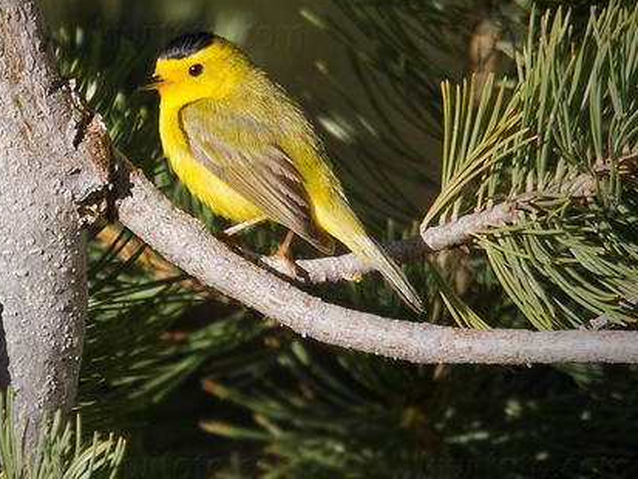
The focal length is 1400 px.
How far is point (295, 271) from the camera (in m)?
0.275
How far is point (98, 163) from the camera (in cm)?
24.6
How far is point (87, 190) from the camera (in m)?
0.244
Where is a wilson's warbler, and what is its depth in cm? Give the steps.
Location: (255, 150)
Edges: (159, 54), (413, 308)
Size in the image = √((413 - 159)² + (308 - 54)²) = 359 px
Actual size ≈ 9.3 cm
Depth = focal length · actual size / size in the image = 1400 · 9.3 / 359 = 36.3 cm
